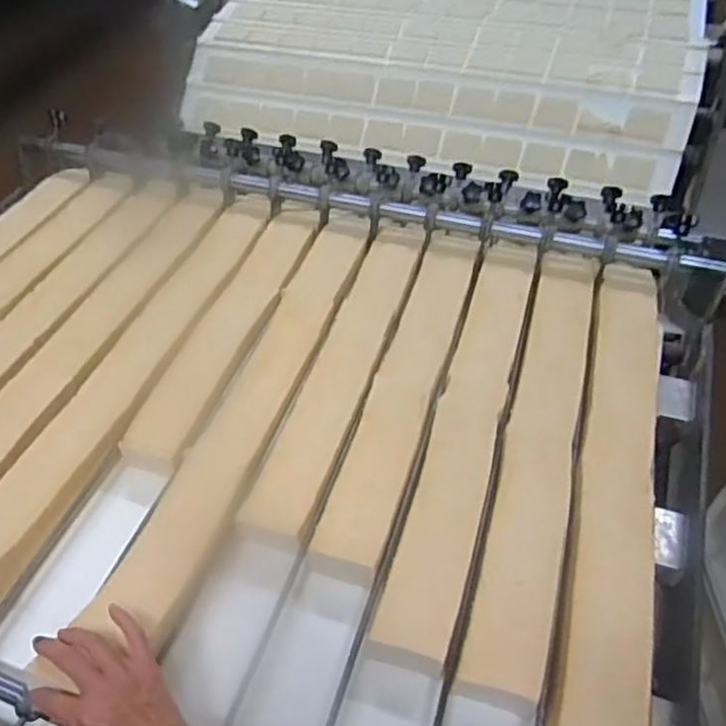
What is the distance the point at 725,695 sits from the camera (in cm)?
98.5

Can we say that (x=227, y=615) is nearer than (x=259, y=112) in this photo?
Yes

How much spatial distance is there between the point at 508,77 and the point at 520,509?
114.7 centimetres

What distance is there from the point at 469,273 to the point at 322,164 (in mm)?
455

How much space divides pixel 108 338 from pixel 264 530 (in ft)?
1.311

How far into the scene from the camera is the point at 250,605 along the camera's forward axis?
65.9cm

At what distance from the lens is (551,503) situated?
0.729m

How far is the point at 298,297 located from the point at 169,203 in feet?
1.123

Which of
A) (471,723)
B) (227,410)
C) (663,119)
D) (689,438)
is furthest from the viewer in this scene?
(663,119)

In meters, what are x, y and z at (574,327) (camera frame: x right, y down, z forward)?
(0.294, -0.041, 0.963)

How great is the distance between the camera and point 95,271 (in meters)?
1.022

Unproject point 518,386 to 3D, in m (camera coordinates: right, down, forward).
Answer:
(0.202, 0.037, 0.883)

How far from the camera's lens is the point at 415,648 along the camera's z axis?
60.9 cm

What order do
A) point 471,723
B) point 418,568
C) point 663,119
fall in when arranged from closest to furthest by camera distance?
point 471,723
point 418,568
point 663,119

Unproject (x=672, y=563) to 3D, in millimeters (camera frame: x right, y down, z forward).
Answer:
(357, 237, 758)

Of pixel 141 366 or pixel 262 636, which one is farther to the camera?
pixel 141 366

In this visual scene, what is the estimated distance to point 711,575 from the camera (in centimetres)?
105.0

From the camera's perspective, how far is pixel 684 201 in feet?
5.043

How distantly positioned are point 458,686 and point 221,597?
0.860 feet

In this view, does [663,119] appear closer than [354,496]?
No

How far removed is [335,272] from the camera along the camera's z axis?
102.8 cm

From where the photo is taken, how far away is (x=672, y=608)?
0.718 metres

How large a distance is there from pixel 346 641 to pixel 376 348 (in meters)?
0.410
